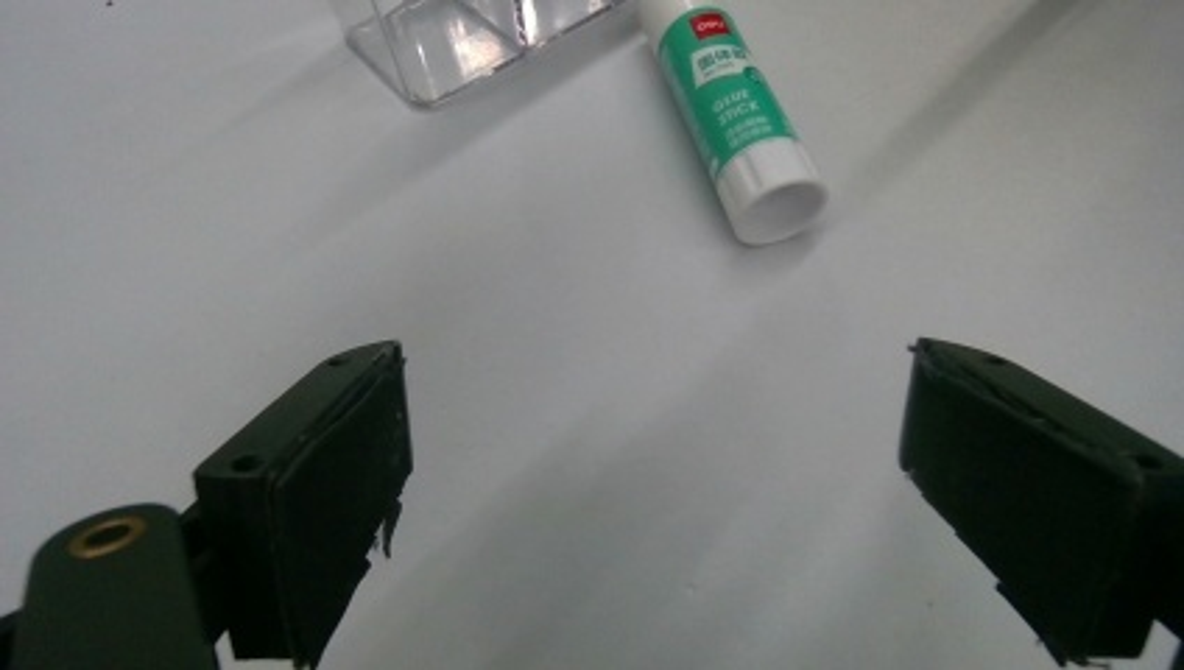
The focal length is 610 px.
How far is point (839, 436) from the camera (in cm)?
14.0
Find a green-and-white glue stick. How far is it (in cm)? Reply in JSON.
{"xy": [735, 118], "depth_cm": 15.9}
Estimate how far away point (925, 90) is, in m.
0.195
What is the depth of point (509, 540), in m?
0.132
